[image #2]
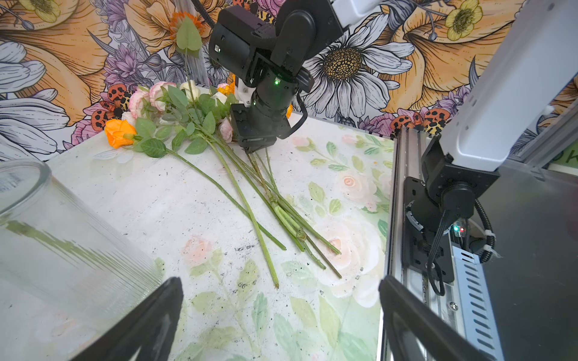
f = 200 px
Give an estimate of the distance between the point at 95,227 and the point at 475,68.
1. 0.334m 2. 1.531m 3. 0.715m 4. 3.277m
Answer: 3.
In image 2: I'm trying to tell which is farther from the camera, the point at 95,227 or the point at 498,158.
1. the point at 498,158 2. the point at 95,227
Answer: 1.
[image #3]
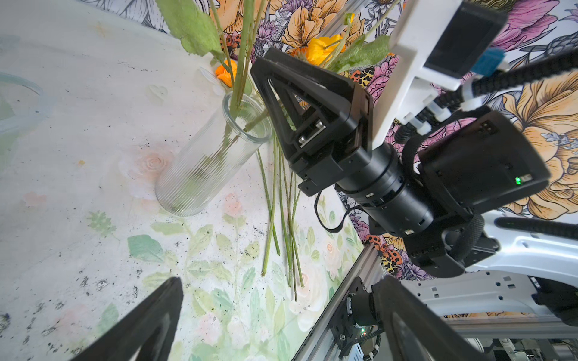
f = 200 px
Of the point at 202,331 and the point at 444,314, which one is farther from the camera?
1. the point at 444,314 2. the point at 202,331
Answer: 1.
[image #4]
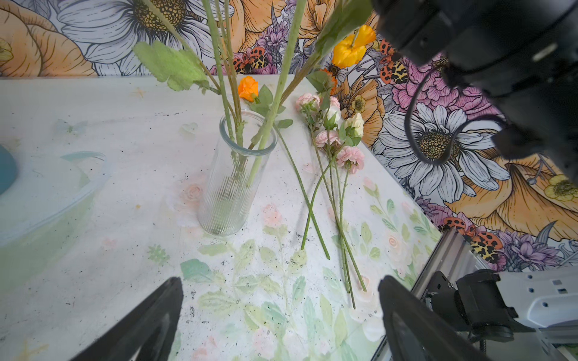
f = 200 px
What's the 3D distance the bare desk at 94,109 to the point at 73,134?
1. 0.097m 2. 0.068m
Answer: 2.
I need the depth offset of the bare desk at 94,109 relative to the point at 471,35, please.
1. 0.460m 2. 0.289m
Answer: 2.
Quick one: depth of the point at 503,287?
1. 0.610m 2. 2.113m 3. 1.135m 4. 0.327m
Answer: 4.
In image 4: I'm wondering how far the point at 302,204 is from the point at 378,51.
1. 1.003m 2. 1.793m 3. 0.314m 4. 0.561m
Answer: 4.
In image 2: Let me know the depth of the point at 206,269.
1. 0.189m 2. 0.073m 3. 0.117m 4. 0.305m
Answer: 4.
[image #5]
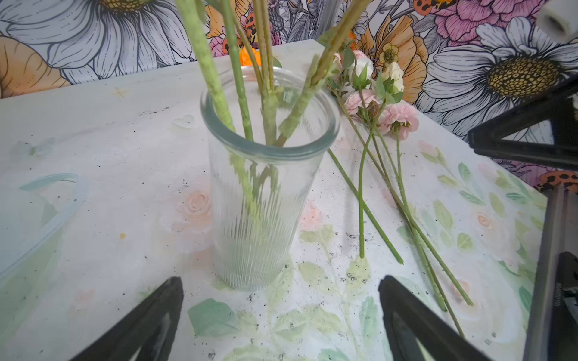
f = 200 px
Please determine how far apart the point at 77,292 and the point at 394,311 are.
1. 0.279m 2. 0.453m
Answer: 1.
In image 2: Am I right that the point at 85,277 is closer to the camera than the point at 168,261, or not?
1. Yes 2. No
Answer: 1.
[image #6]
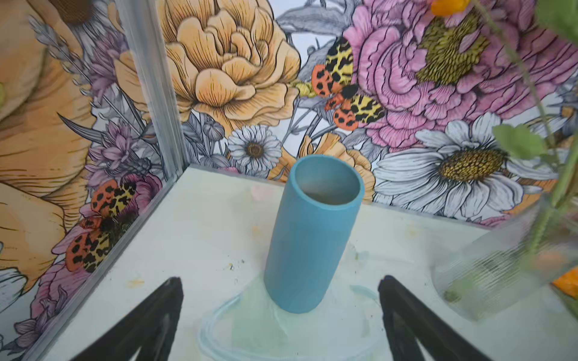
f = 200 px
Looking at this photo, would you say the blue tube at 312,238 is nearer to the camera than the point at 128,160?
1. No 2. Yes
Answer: 2.
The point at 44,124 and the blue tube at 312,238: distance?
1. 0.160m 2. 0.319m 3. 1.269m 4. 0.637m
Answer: 2.
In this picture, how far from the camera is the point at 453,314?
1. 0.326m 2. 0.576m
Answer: 1.
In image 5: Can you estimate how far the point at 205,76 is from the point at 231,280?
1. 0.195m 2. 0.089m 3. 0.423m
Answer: 1.
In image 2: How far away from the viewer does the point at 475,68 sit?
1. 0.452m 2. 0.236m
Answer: 1.
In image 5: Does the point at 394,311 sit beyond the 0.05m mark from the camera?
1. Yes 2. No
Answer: 1.
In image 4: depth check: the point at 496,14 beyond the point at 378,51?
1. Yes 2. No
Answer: 2.
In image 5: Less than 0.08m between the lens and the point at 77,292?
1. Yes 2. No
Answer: 2.
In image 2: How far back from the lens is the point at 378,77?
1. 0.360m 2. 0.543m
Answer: 2.
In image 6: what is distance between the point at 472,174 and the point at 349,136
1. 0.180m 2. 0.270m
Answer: 2.
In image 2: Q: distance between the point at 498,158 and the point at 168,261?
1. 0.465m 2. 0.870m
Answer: 1.
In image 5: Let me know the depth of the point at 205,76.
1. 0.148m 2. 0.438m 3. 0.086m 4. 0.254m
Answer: 3.
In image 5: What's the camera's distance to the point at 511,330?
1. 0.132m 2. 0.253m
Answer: 2.
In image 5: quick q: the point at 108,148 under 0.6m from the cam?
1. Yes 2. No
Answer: 1.
